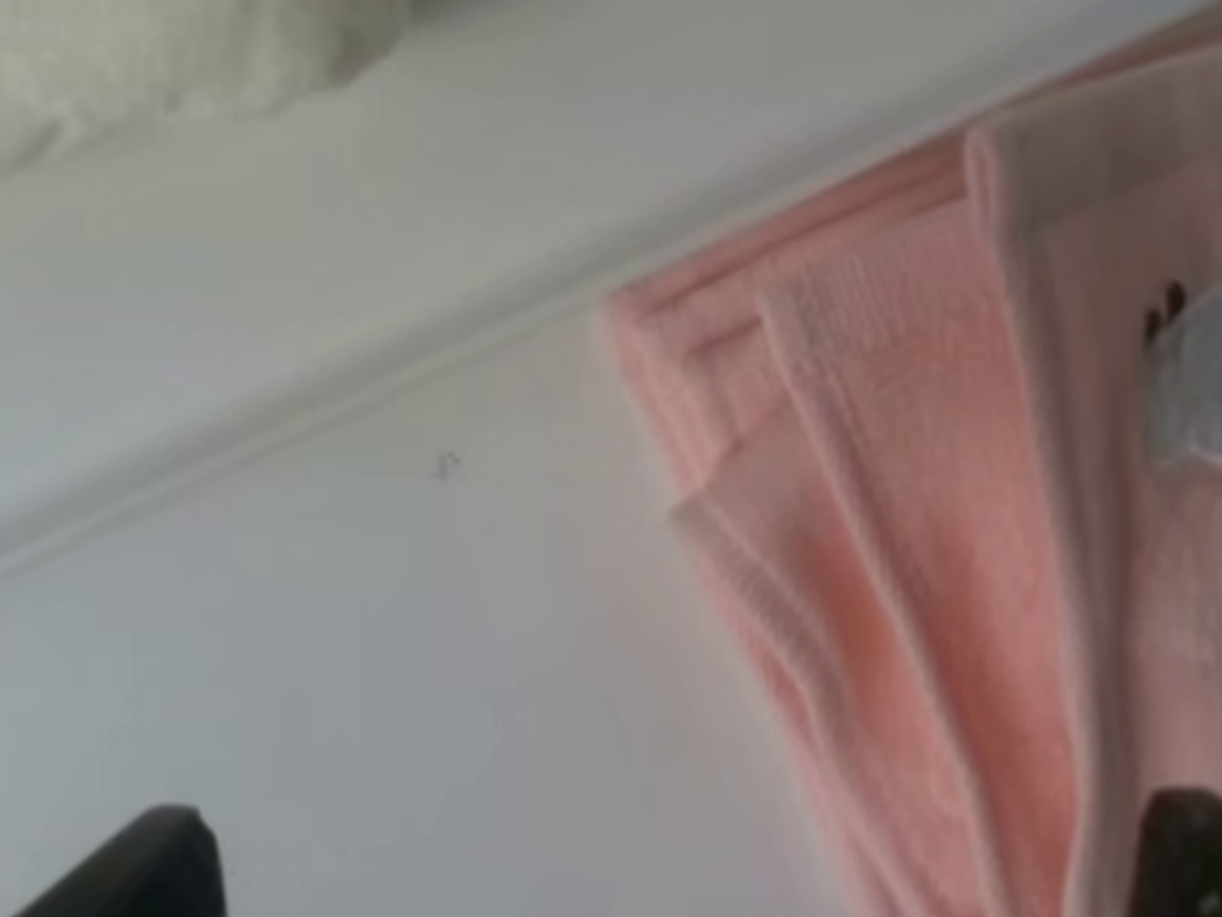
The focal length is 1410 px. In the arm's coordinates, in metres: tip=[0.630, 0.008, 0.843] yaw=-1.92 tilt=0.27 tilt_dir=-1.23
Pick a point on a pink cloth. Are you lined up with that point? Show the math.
Pink cloth: at (1013, 624)
Going straight down, the gripper lands at: (503, 542)
Offset right in the image: about 0.079 m
Offset up in the image: about -0.014 m
Image right, in the arm's axes = (cos(yaw), sin(yaw)) = (cos(-1.92), sin(-1.92)) = (-0.342, -0.940)
Image up, in the arm's axes = (-sin(yaw), cos(yaw)) = (0.940, -0.342)
Move = offset right * image right + offset up * image up = 0.079 * (-0.342, -0.940) + (-0.014) * (0.940, -0.342) = (-0.040, -0.069) m
Goal = tip + move = (0.630, 0.008) + (-0.040, -0.069) = (0.590, -0.061) m
Distance to move = sqrt((-0.040)^2 + (-0.069)^2) = 0.080 m
Lined up (within 0.02 m)? 0.080 >= 0.02, so no
